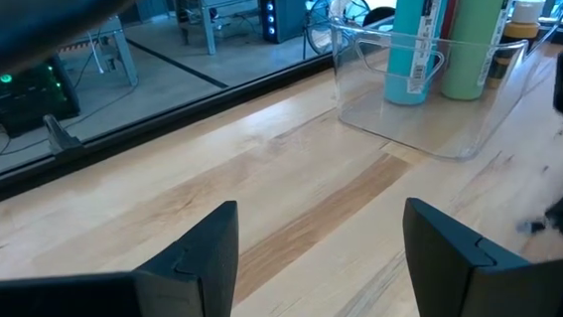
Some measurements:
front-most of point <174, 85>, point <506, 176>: point <506, 176>
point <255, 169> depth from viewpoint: 30.3 cm
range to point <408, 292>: 18.9 cm
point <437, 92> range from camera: 26.5 cm
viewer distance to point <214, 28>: 370.7 cm
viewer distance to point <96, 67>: 313.9 cm
